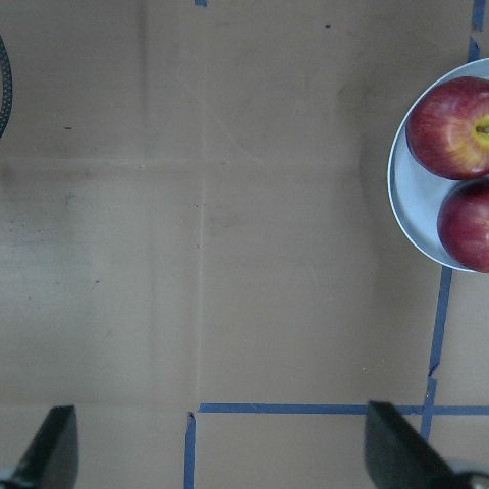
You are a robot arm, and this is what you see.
offset from gripper axis to the plate near (418, 193) (centimetres; use signs: + is right and down) ... (19.5, -8.0)
lateral correction for the apple near (456, 127) (centimetres; positive means right) ... 19.0
remaining fingertip advance to the plate near (418, 193) (centimetres) ... 26.6
